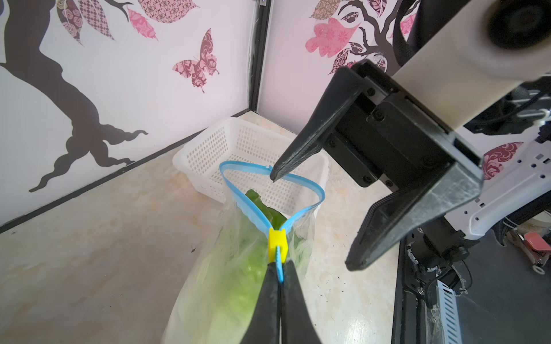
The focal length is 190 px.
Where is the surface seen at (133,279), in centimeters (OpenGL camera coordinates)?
(-26.5, -19.8, -34.9)

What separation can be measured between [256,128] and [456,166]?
53.7 centimetres

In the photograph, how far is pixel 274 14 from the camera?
2.361ft

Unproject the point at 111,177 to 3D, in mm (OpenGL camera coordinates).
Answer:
(-448, -33, -514)

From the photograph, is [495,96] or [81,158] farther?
[81,158]

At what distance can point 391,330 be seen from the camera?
372 millimetres

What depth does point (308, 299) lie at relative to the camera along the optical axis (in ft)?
1.26

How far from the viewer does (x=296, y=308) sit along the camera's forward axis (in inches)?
2.55

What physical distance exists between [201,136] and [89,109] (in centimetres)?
24.2

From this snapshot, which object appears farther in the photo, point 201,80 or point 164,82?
point 201,80

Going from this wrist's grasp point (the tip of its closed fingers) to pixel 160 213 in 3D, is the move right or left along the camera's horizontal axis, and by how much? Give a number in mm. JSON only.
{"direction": "left", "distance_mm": 275}

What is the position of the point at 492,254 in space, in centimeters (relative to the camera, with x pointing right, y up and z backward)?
(61.7, -24.6, -55.1)

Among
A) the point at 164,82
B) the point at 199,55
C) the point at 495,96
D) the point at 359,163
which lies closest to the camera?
the point at 495,96

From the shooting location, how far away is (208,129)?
54.2 cm

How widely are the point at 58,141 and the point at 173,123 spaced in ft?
0.88

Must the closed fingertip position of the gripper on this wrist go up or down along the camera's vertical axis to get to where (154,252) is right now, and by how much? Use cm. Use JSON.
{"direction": "down", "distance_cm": 11.6}

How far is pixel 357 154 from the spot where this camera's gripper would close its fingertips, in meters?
0.11

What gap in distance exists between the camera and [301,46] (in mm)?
719

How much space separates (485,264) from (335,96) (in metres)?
0.73

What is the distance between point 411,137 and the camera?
0.12 metres

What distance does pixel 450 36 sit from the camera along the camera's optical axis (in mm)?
93

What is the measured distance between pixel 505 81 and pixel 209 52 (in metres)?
0.72

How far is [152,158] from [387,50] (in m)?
0.79

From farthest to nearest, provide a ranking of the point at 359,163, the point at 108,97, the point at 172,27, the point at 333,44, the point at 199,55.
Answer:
the point at 333,44, the point at 199,55, the point at 172,27, the point at 108,97, the point at 359,163

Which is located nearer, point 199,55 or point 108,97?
point 108,97

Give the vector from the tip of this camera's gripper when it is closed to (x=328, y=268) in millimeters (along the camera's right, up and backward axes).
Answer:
(115, -172, -343)

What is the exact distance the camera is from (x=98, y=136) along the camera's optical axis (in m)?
0.47
